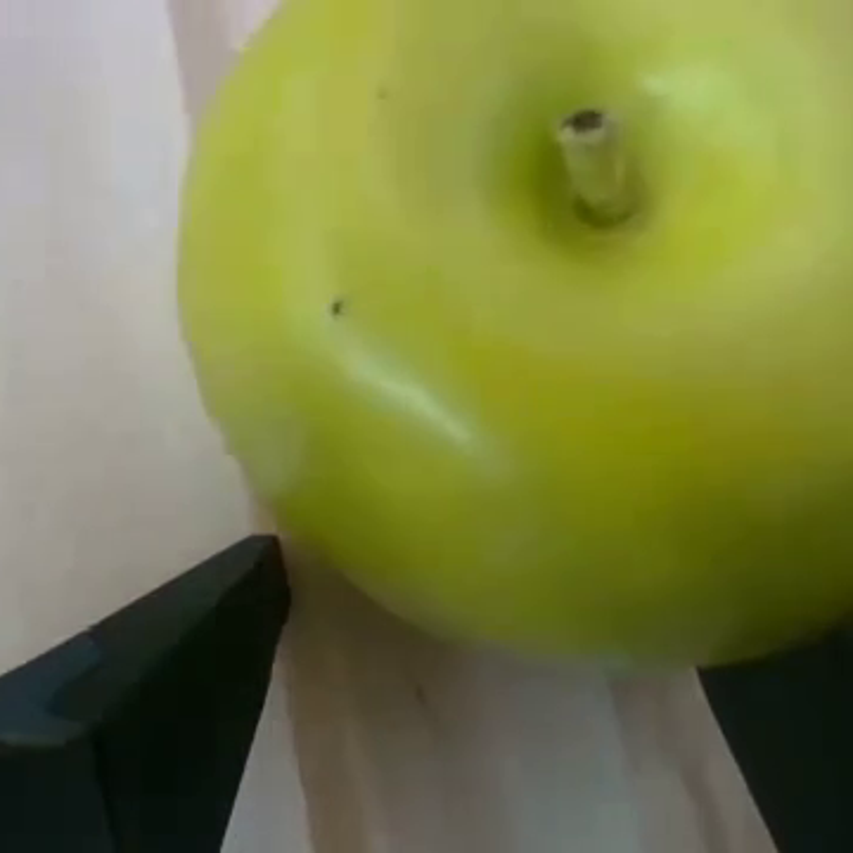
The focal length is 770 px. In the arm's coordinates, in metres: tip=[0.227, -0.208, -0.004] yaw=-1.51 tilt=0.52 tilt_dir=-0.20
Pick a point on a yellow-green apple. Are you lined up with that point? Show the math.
Yellow-green apple: at (610, 332)
Going straight down, the gripper lands at: (482, 567)
Gap right in the picture ≈ -0.003 m
Gap up in the picture ≈ 0.018 m
Picture right, in the arm's axes = (cos(yaw), sin(yaw)) = (cos(-1.51), sin(-1.51)) = (0.061, -0.998)
Picture up, in the arm's axes = (-sin(yaw), cos(yaw)) = (0.998, 0.061)
Move = gap right × picture right + gap up × picture up = -0.003 × (0.061, -0.998) + 0.018 × (0.998, 0.061) = (0.018, 0.004) m
Target = tip + move = (0.227, -0.208) + (0.018, 0.004) = (0.245, -0.204) m
Distance to move = √(0.018² + 0.004²) = 0.018 m
Lined up (within 0.02 m)? 0.018 < 0.02, so yes
